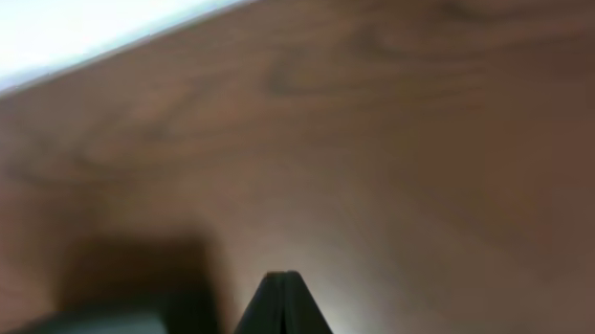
which one is more distant the point at 240,19 or the point at 558,290 point at 240,19
distance camera the point at 533,330
In centimetres, please. 28.7
Is the point at 383,310 located more distant from the camera compared to the point at 62,173? Return a boolean. false
depth of the point at 257,224
In centimetres, please. 33.2
